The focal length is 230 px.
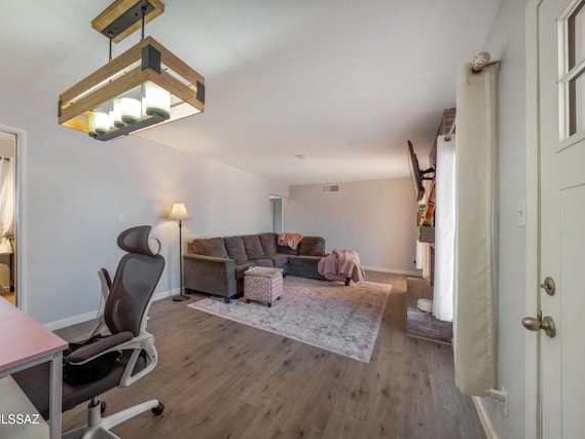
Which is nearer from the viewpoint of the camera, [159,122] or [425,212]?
[159,122]

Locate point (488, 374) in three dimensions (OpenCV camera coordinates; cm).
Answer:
(106, 84, 135)

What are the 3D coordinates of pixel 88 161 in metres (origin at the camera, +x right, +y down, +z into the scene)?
(-2.42, -0.68, 2.63)

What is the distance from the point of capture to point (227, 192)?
4.84 meters

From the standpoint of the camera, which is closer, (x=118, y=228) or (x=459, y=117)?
(x=459, y=117)

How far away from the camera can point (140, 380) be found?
1.69 metres

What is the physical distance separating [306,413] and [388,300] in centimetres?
264

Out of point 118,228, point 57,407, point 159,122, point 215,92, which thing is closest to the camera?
point 57,407

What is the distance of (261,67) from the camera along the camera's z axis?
172 cm

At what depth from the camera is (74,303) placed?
8.26 feet

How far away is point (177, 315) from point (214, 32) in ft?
9.71

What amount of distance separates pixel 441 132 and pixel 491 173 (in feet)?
4.94

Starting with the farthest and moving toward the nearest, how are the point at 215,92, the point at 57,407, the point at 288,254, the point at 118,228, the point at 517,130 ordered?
the point at 288,254
the point at 118,228
the point at 215,92
the point at 517,130
the point at 57,407

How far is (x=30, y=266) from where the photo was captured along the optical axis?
85.6 inches

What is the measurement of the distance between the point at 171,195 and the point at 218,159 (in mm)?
1179

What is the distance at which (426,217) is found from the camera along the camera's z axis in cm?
289

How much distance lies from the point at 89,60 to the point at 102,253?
2153 millimetres

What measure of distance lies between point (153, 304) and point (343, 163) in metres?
3.98

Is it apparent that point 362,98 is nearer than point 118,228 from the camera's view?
Yes

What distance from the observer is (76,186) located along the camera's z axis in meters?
2.52

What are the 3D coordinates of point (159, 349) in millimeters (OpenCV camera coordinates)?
(-1249, 1211, 2117)

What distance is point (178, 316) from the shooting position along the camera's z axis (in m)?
2.87

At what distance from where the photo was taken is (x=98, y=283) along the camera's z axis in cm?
272
